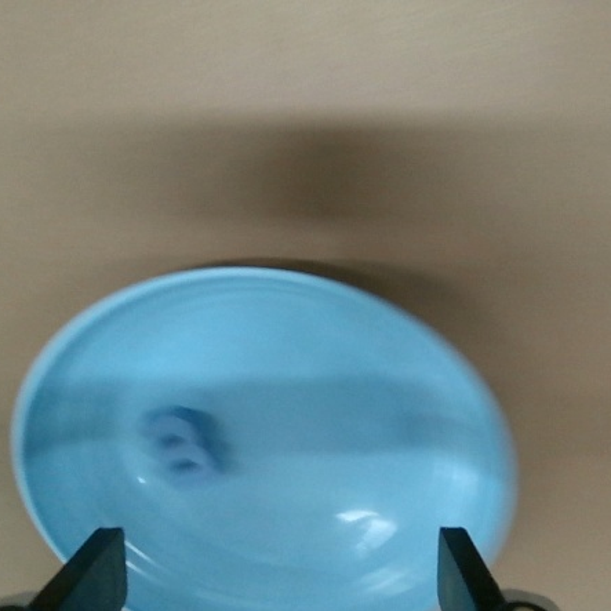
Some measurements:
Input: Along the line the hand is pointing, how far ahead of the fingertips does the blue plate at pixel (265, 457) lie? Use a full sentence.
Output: Counting only the direction the gripper points, the blue plate at pixel (265, 457) is ahead of the jaw tips by 6.8 cm.
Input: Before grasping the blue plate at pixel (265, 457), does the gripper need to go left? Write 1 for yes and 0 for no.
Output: 1
